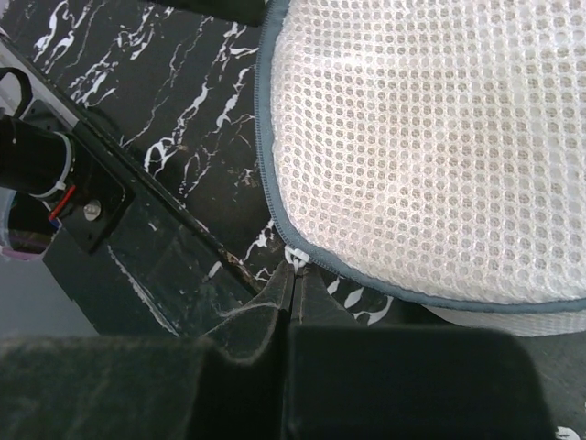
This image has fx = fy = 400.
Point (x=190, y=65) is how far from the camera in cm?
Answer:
35.3 cm.
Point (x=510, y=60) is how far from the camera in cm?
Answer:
11.3 cm.
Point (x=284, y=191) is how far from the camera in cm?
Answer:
13.9 cm.
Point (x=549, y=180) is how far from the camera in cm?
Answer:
10.6 cm.
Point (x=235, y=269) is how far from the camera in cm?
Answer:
29.3 cm.
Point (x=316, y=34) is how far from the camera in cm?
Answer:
14.8 cm.
